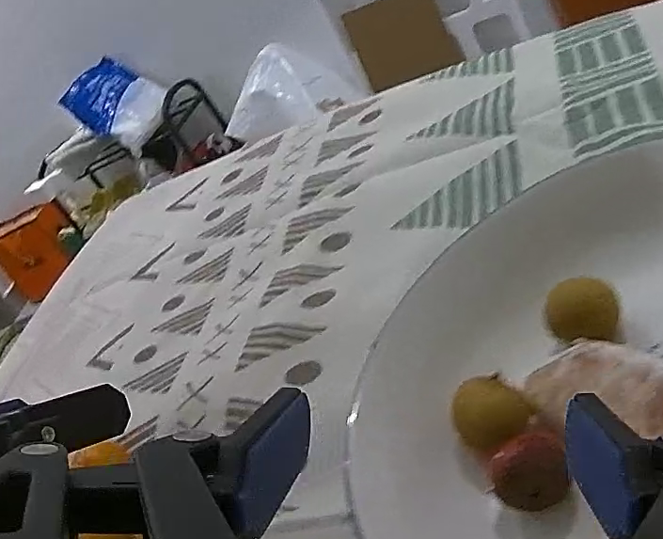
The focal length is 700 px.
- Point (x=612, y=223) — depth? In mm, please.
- 252mm
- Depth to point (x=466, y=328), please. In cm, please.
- 25.7cm
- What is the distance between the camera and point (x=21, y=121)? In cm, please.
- 225.6cm
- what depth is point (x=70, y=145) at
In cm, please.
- 202.5cm
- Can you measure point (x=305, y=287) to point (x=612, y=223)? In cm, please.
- 17.0cm
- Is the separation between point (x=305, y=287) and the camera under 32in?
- yes
